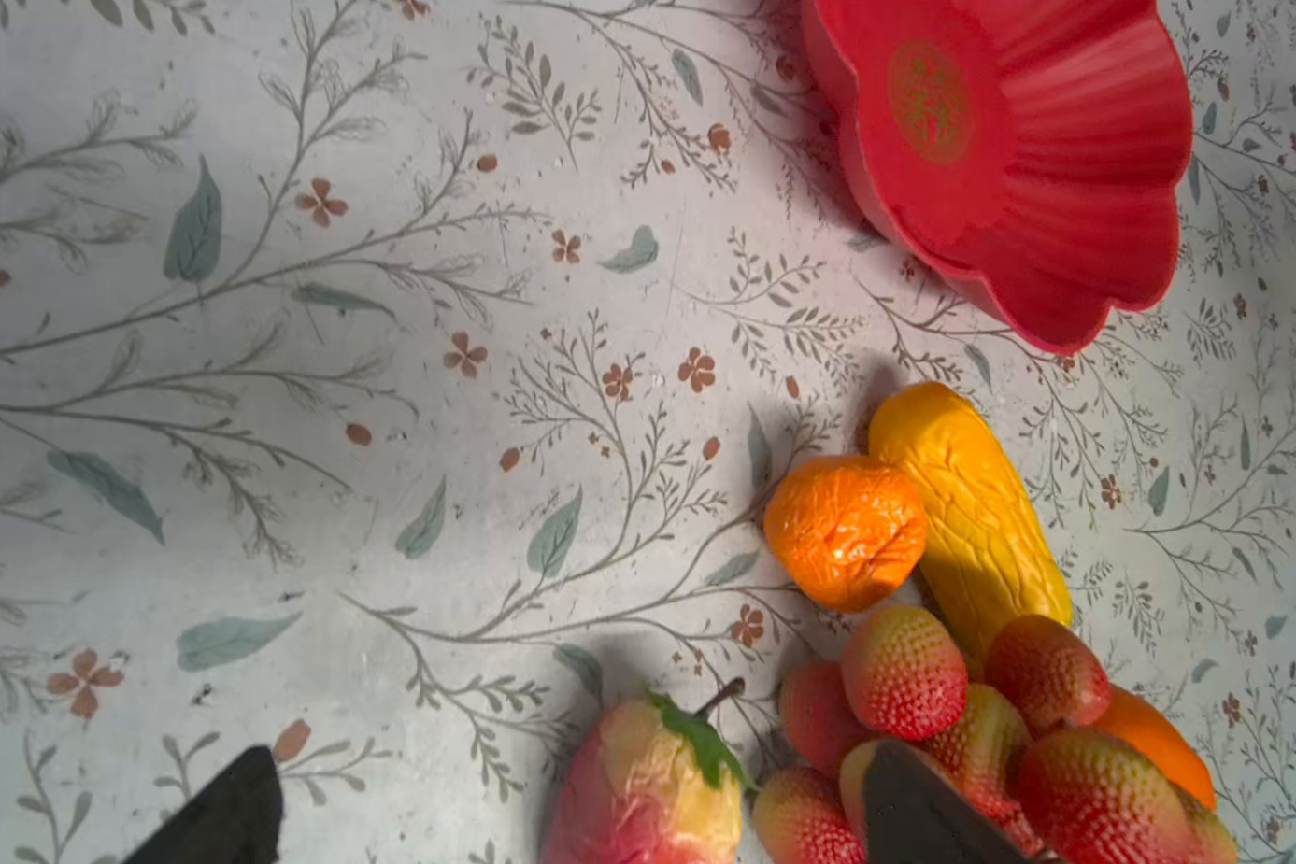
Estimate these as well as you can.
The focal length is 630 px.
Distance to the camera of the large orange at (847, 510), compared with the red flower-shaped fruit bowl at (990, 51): closer.
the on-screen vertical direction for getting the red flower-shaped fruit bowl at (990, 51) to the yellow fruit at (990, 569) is down
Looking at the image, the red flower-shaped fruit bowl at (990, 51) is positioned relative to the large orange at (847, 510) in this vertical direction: up.
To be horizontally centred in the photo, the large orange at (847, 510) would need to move left.
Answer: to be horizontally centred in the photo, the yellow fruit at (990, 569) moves left.
